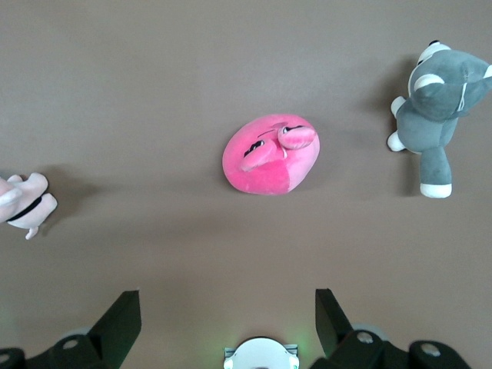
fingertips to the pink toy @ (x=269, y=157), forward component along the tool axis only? Estimated 33.3 centimetres.
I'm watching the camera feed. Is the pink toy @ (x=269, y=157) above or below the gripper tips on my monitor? In the 2D image, the pink toy @ (x=269, y=157) is above the gripper tips.
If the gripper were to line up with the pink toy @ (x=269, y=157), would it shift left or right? I'd say right.
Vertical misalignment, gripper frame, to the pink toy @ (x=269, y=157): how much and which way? Move 6.8 centimetres up.
